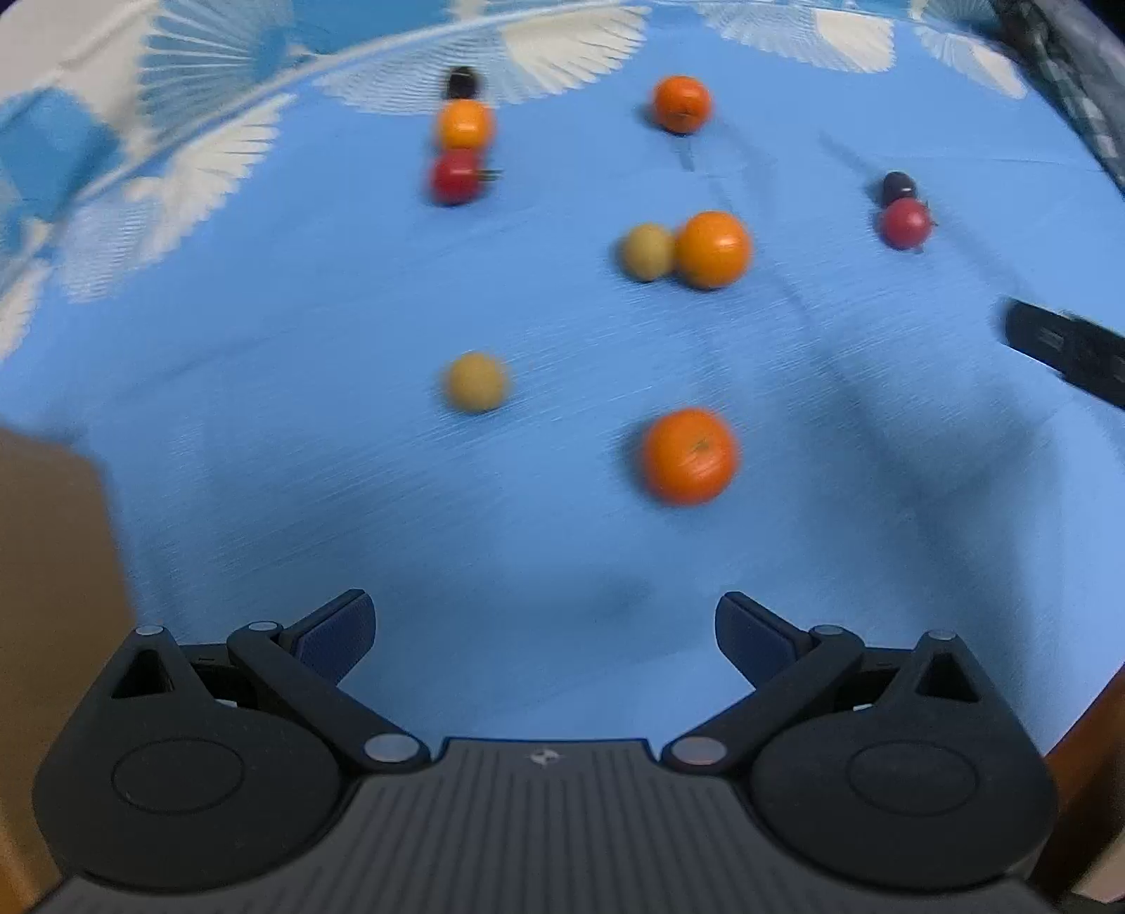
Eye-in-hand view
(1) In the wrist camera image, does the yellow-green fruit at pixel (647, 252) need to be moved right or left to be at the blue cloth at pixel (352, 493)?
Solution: left
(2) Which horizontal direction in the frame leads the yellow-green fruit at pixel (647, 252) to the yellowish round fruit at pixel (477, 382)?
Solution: left
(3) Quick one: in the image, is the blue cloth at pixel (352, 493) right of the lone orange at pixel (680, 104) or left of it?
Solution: left
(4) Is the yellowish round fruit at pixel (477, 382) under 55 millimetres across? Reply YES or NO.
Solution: YES
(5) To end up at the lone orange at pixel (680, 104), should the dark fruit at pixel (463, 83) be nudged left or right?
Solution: right
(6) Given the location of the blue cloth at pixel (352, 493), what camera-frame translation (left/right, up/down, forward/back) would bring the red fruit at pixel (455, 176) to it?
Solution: 35 millimetres to the left, 163 millimetres down, 27 millimetres back
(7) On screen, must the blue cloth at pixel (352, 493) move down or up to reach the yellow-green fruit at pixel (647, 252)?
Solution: up
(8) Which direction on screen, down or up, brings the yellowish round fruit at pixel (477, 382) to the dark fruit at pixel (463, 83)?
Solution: up
